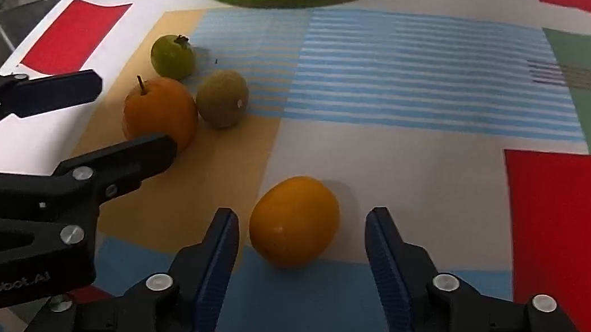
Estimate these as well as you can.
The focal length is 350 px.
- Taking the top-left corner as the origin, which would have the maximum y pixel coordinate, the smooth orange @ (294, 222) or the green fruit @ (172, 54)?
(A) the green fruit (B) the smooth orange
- (B)
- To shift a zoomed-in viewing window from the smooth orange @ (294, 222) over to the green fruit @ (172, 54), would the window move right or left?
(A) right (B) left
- (B)
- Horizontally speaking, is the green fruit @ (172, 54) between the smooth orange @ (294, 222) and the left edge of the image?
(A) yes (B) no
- (A)
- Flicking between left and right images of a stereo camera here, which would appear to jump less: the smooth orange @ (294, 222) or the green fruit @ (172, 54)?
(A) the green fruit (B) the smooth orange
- (A)
